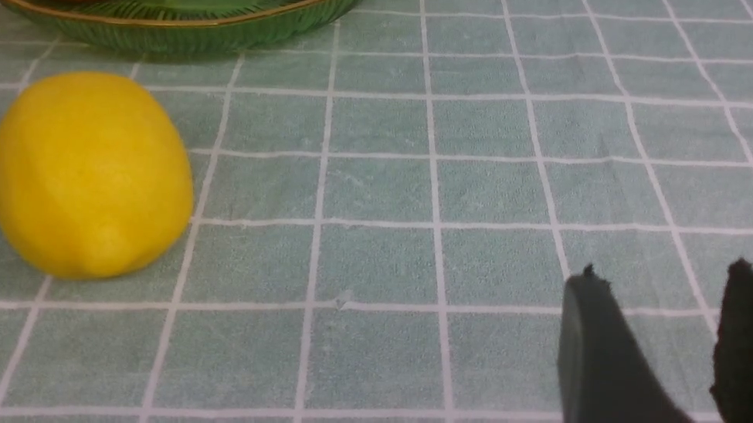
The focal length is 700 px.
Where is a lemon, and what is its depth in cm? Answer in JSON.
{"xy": [87, 173], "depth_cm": 23.1}
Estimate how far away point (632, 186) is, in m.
0.305
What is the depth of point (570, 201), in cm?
29.7
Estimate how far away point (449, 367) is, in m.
0.238
